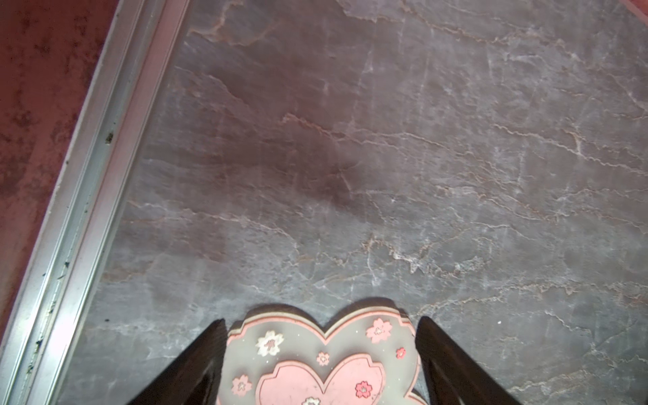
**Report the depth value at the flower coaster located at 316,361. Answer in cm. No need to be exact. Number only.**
13

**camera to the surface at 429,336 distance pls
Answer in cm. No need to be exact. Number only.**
8

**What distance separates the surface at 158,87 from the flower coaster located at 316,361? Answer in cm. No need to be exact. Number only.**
16

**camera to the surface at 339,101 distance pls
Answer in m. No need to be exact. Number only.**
0.13

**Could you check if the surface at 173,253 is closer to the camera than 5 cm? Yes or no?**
No.

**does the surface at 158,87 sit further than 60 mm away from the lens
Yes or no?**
Yes.

